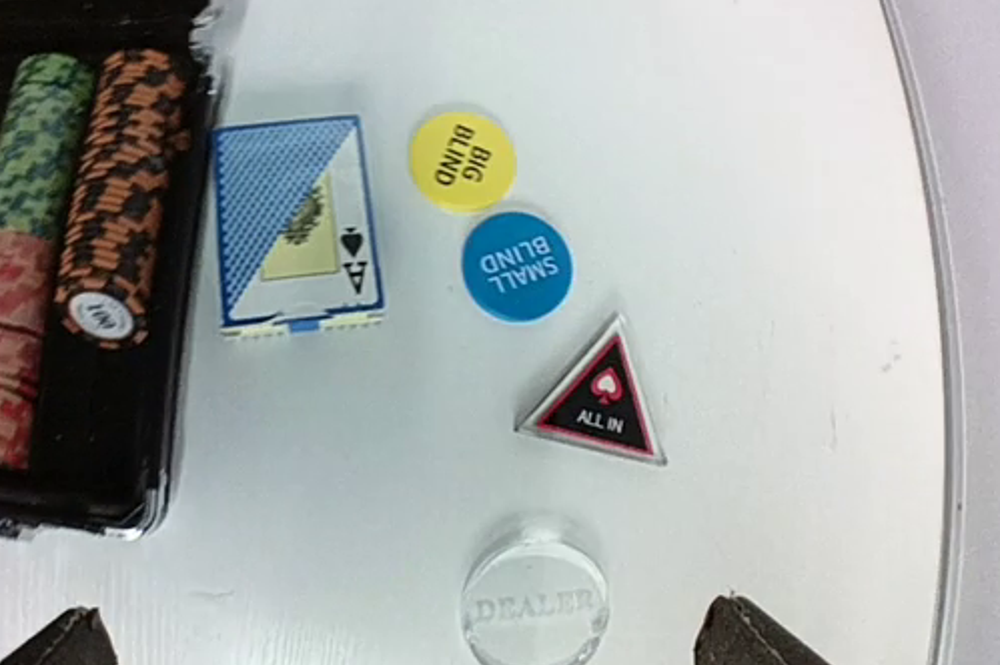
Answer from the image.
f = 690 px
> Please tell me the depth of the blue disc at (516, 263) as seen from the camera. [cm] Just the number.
30.0
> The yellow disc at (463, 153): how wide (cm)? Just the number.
4.9
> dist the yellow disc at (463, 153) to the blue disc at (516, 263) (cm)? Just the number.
5.7
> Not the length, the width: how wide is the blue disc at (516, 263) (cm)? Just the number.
4.9
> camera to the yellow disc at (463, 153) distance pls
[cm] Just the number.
31.2
